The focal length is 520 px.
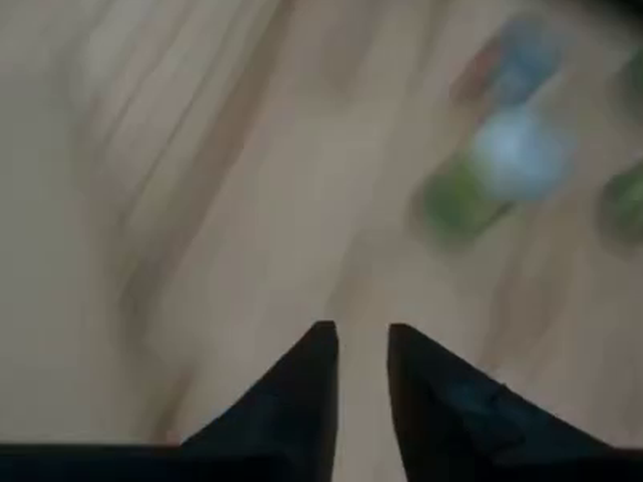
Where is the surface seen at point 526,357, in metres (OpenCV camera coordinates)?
(0.166, 0.095, 0.416)

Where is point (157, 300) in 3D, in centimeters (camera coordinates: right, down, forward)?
(-11.3, 4.1, 35.7)

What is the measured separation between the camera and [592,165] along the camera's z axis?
0.51m

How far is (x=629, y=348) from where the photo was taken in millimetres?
446

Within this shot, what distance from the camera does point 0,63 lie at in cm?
39.3

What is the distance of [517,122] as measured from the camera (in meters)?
0.37

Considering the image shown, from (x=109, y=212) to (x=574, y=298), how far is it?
1.271 ft

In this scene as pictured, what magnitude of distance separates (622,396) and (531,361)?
0.09m

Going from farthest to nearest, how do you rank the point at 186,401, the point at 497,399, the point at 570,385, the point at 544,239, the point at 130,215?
the point at 544,239
the point at 570,385
the point at 130,215
the point at 186,401
the point at 497,399

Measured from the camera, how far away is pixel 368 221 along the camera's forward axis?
42.4 cm

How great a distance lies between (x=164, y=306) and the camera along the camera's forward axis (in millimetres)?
357

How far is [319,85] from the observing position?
46.1cm

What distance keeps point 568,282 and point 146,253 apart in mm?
353

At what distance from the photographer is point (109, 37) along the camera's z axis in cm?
42.5

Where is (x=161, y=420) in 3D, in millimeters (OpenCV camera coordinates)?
(-104, 116, 330)

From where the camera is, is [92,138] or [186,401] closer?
[186,401]

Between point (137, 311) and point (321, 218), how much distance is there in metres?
0.15

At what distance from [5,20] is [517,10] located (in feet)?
1.60

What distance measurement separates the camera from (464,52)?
0.52 metres

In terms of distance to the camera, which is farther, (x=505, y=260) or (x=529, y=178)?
(x=505, y=260)

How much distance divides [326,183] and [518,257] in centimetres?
18.0

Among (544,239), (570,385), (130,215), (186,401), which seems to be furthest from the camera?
(544,239)

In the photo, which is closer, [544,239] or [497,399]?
[497,399]
